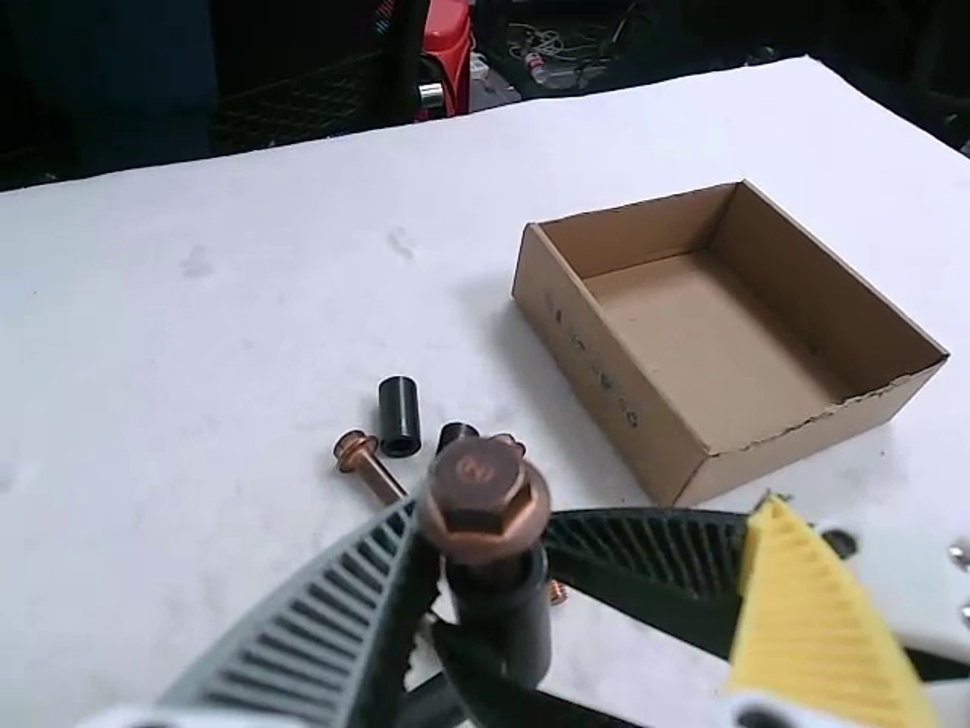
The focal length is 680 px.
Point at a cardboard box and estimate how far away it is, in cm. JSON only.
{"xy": [599, 372], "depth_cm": 36.5}
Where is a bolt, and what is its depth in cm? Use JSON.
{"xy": [481, 490], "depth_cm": 12.1}
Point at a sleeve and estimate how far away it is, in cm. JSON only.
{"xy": [513, 608], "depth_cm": 13.0}
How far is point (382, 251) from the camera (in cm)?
45.4
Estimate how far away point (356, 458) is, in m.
0.330
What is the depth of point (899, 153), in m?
0.625
